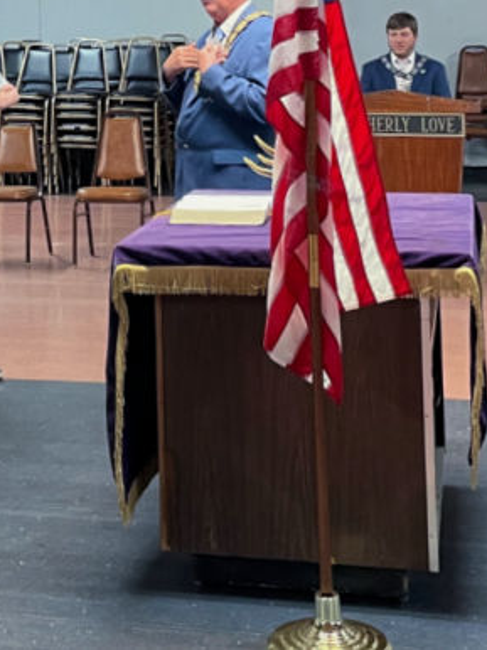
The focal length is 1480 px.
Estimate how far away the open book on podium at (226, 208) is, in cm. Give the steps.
Endpoints: (170, 208), (271, 208)
Actual size ≈ 24.9 cm
Size in the image = 271 - 170 = 101 px
Depth = focal length * actual size / size in the image = 1480 * 24.9 / 101 = 364.9 cm
